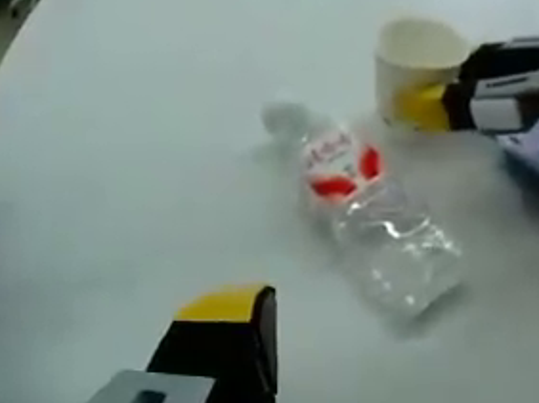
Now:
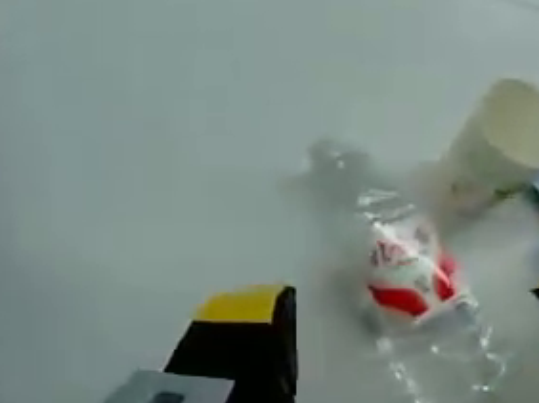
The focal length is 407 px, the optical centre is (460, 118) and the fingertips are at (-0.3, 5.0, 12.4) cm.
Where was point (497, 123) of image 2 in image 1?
[393, 47]
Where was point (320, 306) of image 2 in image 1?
[289, 242]
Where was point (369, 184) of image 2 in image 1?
[310, 129]
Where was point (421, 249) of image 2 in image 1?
[347, 147]
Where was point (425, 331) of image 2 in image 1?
[363, 210]
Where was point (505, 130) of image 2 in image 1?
[401, 50]
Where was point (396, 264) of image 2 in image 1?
[328, 161]
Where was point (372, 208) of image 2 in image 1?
[308, 138]
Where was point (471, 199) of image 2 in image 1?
[404, 125]
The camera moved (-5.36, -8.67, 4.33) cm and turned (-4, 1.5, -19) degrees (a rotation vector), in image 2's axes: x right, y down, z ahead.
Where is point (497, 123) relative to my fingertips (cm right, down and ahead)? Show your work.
Same point in image 1: (393, 47)
Lens distortion: small
With the camera's turn undone = (393, 47) rotated by (4, -1.5, 19) degrees = (413, -3)
Disparity in y = -3 − 123 = -126 px
Pixels from centre = -3 − 118 = -121 px
Depth = (focal length × move down − pixels from centre × move ahead) / disparity = (407 × (-8.67) − (-121) × 4.33) / (-126) = (-3528.69 − (-523.93)) / (-126) = -3004.76 / (-126) = 23.8 cm
Right of the camera = (x − centre x) × depth / focal length = (497 − 460) × 23.8 / 407 = 2.2 cm
Down from the camera = (y − centre y) × depth / focal length = (123 − 118) × 23.8 / 407 = 0.3 cm
From the fingertips = (right, down, depth) − fingertips = (2.2, 0.3, 23.8) − (-0.3, 5.0, 12.4) = (2.5, -4.7, 11.4) cm
Between the fingers? no
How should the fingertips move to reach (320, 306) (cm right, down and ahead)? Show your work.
Same point in image 1: (289, 242)
Lens distortion: too large to triangulate
Depth ≈ 19.7 cm
Right of the camera ≈ -7.7 cm
Down from the camera ≈ 10.3 cm
From the fingertips = (right, down, depth) − fingertips = (-7.7, 10.3, 19.7) − (-0.3, 5.0, 12.4) = (-7.4, 5.3, 7.3) cm
Between the fingers? no
